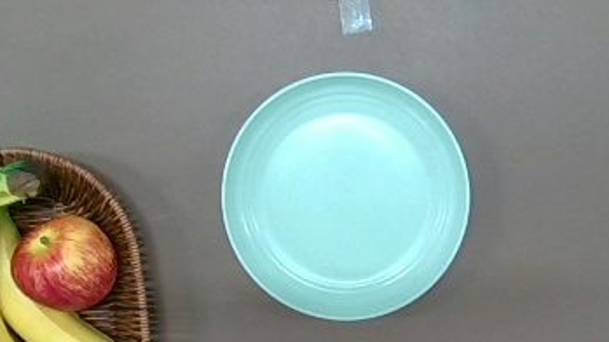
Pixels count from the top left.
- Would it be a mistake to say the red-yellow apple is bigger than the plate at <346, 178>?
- Yes.
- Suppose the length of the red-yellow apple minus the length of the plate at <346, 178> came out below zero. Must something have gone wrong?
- No.
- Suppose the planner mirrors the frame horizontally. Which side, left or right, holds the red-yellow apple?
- Right.
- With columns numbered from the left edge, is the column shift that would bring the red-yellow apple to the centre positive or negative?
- Positive.
